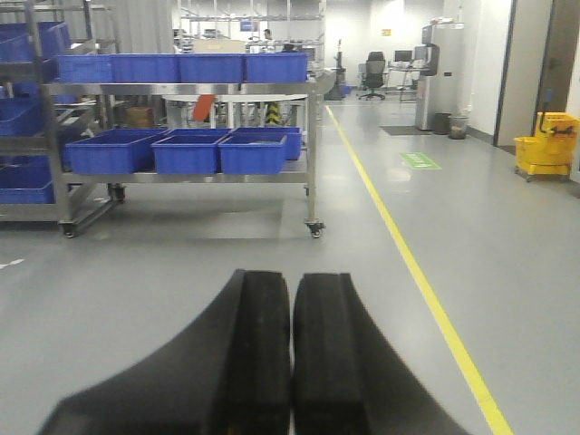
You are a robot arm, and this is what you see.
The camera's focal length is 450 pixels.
Determine the physical width of the blue bin seen at (265, 67). (Unit: feet)
=> Probably around 0.5 feet.
Camera distance of the blue bin seen at (265, 67)? (Unit: feet)
=> The blue bin seen at (265, 67) sits about 7.6 feet away.
How far is the rack seen at (301, 171) from the blue bin seen at (265, 67)? (Unit: feet)
=> About 1.9 feet apart.
Quick question, how long is the blue bin seen at (265, 67)? (Unit: feet)
=> It's about 1.0 feet long.
